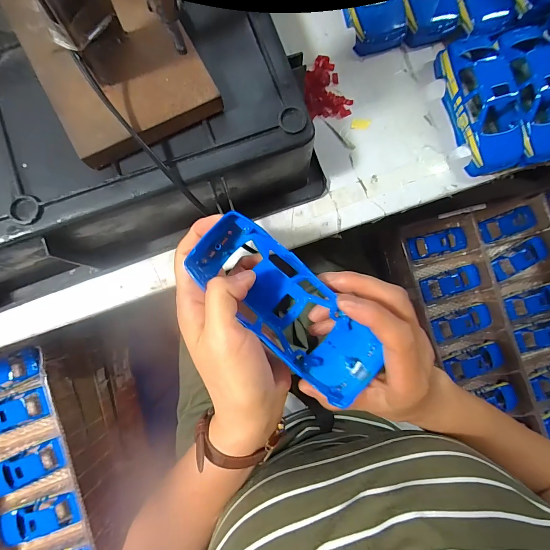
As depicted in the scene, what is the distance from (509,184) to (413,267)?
264 millimetres

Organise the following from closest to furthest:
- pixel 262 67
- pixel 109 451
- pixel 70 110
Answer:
pixel 70 110 → pixel 262 67 → pixel 109 451

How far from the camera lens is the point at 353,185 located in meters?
0.319

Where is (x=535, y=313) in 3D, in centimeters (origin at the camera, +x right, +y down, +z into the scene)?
(51.1, 7.4, 62.2)

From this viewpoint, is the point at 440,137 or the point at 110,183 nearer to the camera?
the point at 110,183

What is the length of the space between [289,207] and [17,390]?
1.691ft

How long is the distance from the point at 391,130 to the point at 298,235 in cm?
14.7

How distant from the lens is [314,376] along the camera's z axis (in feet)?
0.688

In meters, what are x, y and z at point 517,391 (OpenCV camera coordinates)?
(0.471, 0.227, 0.618)

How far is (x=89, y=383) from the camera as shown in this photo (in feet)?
1.845

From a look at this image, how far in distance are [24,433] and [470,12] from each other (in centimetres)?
82.6

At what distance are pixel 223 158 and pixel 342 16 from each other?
240 mm

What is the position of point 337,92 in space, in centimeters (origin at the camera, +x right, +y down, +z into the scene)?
(6.4, -18.7, 32.6)

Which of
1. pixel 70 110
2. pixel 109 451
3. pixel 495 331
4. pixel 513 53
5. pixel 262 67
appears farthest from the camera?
pixel 495 331

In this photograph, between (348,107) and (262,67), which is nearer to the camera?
(262,67)

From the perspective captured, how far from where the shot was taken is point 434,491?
8.03 inches

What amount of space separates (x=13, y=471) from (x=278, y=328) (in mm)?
526

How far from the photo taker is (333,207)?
1.037 feet

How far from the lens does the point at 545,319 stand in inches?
25.42

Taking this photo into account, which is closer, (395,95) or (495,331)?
(395,95)

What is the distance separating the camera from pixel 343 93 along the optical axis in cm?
32.6

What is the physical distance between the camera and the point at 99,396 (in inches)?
22.46

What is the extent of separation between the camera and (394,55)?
13.07 inches
